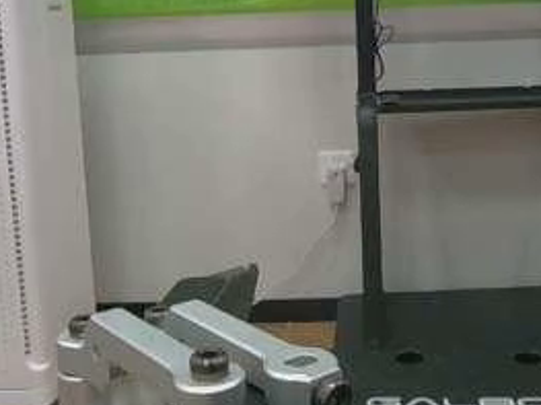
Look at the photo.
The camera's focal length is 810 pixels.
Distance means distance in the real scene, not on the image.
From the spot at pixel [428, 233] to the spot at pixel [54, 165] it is 34.5 in.
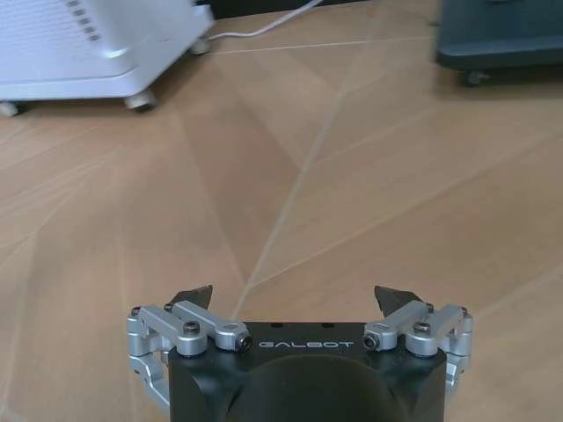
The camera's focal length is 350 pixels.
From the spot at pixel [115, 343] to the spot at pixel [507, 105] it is 23.2 in.
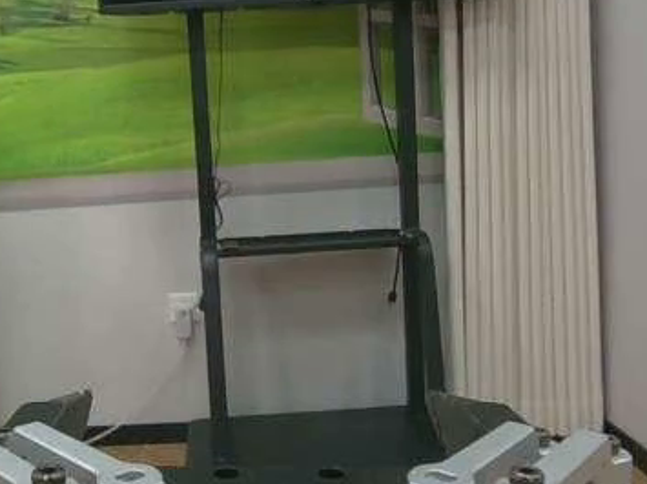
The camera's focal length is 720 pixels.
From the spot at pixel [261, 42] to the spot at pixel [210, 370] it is 33.9 in.
